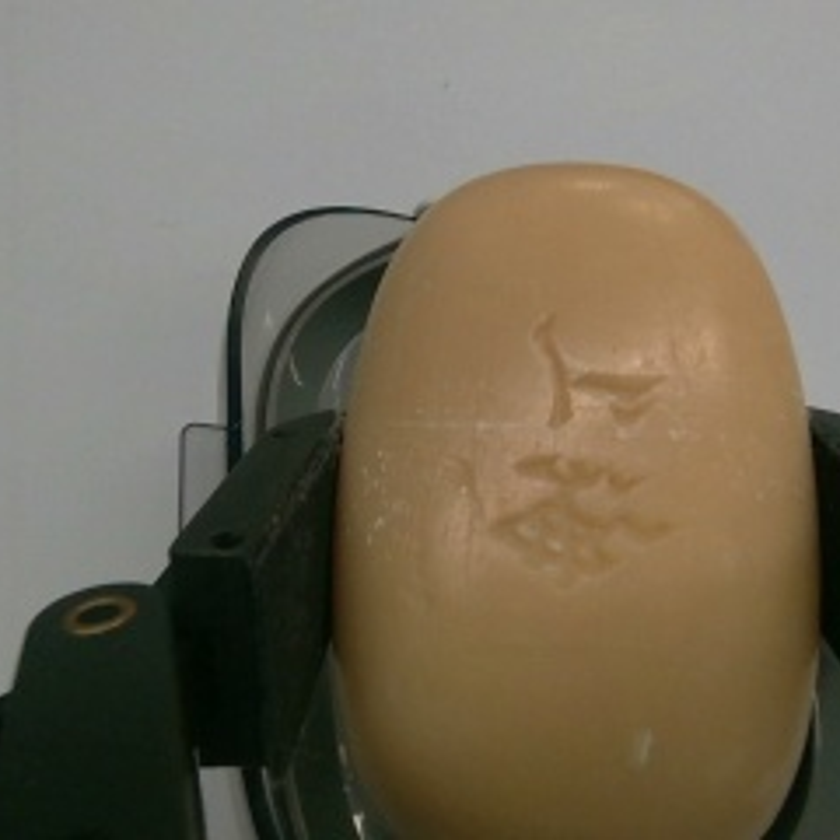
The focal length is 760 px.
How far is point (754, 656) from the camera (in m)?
0.08
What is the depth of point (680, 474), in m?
0.08
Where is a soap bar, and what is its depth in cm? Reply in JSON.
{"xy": [575, 558], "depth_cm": 7.6}
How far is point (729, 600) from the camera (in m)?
0.08
